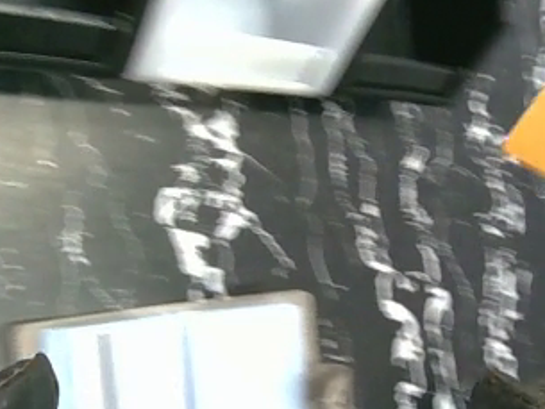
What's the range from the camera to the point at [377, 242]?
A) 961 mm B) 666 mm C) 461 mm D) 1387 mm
C
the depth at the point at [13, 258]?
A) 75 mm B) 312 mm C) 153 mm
B
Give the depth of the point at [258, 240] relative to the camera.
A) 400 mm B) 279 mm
A
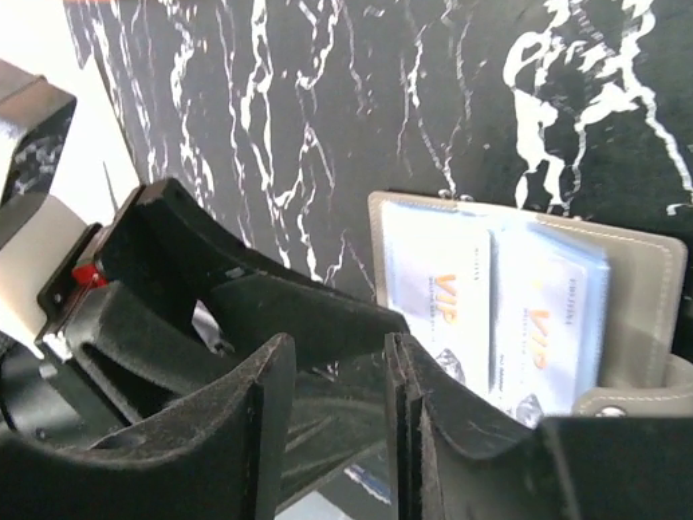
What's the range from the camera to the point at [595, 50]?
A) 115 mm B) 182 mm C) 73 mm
B
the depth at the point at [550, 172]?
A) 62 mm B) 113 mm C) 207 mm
C
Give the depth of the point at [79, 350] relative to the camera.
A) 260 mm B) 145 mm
B
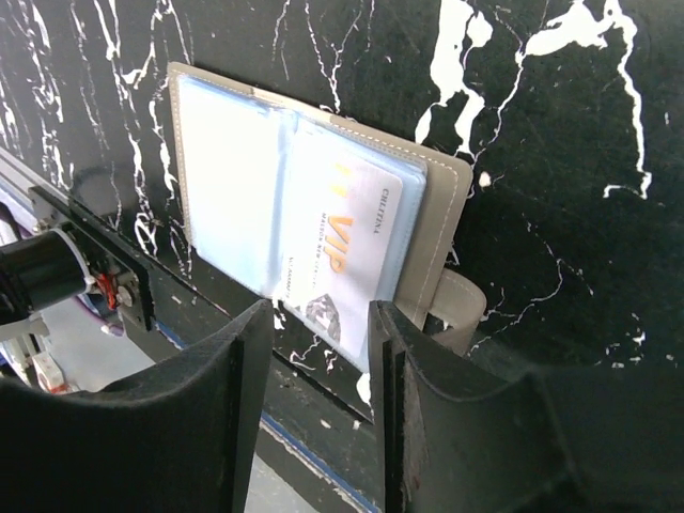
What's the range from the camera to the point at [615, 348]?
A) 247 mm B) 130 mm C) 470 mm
B
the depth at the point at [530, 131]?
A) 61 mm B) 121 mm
B
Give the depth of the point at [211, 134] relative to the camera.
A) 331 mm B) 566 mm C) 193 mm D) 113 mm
C
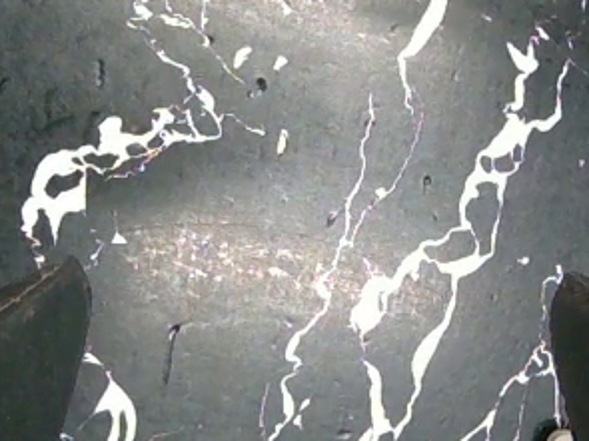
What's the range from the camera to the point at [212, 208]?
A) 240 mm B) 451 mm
A
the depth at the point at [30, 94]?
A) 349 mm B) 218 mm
B
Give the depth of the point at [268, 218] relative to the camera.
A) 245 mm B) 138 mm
A
